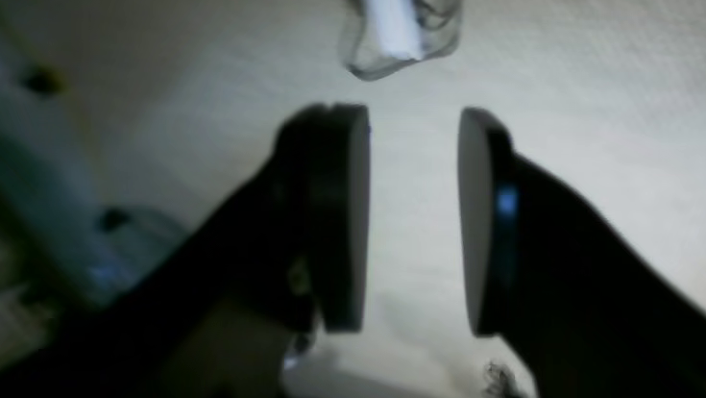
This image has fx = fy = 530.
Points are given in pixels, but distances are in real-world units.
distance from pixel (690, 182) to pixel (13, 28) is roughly 1320 mm
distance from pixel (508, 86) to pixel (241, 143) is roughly 583 mm
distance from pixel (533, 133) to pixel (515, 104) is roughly 61 mm
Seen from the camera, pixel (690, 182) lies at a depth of 769 mm.
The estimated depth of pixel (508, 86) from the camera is 781 mm.
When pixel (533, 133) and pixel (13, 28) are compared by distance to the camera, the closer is pixel (533, 133).
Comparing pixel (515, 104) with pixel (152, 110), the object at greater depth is pixel (152, 110).
